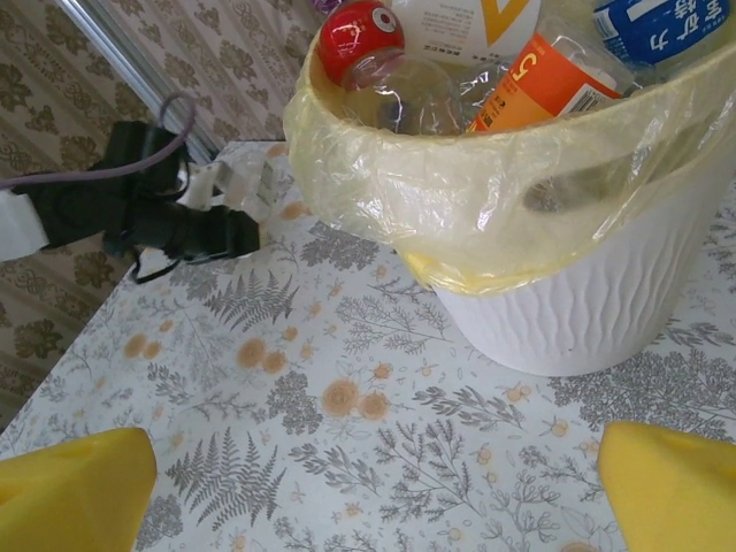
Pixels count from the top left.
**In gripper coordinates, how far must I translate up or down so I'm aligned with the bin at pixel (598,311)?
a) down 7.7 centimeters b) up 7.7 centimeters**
a

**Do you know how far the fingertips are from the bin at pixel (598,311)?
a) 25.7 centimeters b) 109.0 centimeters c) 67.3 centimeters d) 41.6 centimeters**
a

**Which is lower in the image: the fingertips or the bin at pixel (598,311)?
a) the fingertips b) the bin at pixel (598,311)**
a

